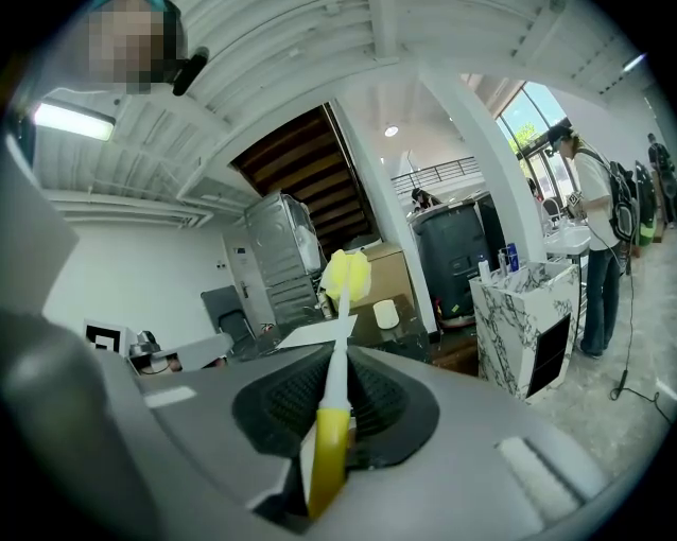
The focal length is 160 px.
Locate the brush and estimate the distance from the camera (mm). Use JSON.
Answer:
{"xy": [344, 282], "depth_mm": 171}

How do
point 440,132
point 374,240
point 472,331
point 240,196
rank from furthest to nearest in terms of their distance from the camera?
point 440,132 → point 240,196 → point 374,240 → point 472,331

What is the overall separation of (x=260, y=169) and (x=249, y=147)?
310mm

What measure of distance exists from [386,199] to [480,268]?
77.3cm

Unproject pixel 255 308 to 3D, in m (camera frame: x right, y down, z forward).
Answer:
(-1.602, 0.729, 2.842)

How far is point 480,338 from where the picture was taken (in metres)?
0.786

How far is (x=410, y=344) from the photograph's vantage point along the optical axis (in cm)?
47.7

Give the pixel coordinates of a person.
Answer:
(600, 212)

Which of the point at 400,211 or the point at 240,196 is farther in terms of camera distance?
the point at 240,196

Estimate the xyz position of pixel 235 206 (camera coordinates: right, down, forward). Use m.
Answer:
(-1.694, -1.044, 2.245)

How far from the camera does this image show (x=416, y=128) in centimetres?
280.4

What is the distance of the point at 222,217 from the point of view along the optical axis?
270.8cm

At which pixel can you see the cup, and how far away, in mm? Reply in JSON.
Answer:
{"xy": [386, 315], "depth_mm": 589}

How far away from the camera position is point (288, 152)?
166.2 centimetres

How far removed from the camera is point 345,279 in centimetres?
17.2

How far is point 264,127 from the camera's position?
1.150 metres

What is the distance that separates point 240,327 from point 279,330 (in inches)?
70.70

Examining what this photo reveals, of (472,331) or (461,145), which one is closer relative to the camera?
(472,331)

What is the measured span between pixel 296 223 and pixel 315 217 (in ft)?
4.183

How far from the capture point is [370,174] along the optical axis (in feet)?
4.065
